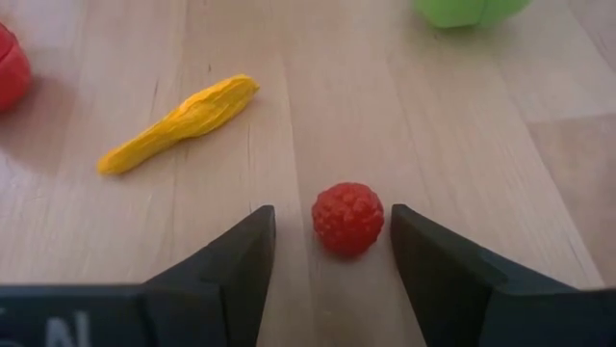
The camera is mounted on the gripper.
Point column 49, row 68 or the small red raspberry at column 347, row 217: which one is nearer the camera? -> Of the small red raspberry at column 347, row 217 and point column 49, row 68, the one nearer the lens is the small red raspberry at column 347, row 217.
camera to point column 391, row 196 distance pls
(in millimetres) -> Looking through the camera, point column 391, row 196 is about 115 millimetres away.
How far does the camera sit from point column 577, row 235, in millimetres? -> The camera is separated from point column 577, row 235 by 91 millimetres.
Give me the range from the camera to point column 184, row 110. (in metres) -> The distance between the lens and point column 184, row 110 is 0.113 metres.
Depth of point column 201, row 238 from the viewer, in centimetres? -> The depth of point column 201, row 238 is 10.8 centimetres.
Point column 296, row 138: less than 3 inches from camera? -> nope
